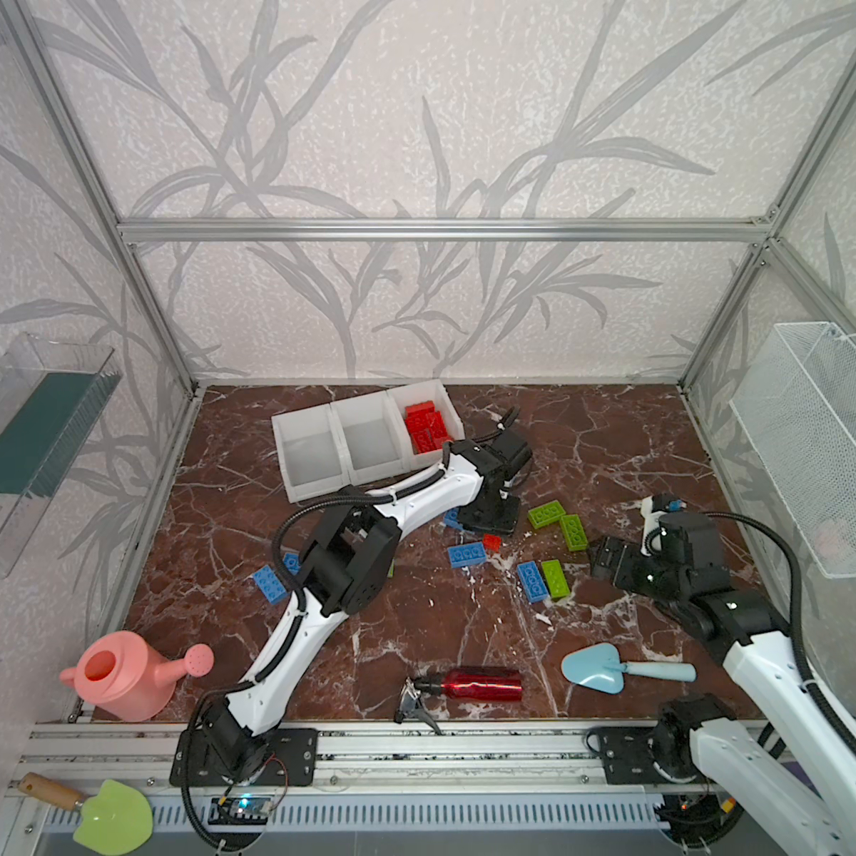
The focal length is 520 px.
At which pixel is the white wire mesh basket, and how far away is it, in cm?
(847, 486), 80.2 cm
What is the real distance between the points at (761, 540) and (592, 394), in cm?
44.1
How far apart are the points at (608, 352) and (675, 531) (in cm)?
67.8
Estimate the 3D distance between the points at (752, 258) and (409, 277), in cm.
65.7
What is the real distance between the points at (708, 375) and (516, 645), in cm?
78.1
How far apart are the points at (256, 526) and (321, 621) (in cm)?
43.3
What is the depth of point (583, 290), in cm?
109.3
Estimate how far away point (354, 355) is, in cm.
121.7
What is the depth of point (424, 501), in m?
0.650
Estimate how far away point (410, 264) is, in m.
1.040
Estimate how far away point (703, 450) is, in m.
1.126
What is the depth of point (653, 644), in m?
0.858
